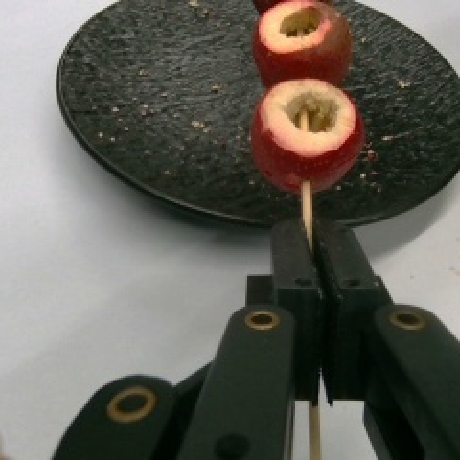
Do you know how wide the cored red fruit at [311, 154] is in millimetres? Return JSON.
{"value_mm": 25}
Is it the round black textured plate at [161, 91] or the cored red fruit at [311, 154] that's farther from the camera? Return JSON.
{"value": "round black textured plate"}
How far are the round black textured plate at [161, 91] and the cored red fruit at [311, 154] from each other in millimetres? Return JSON.
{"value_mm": 145}
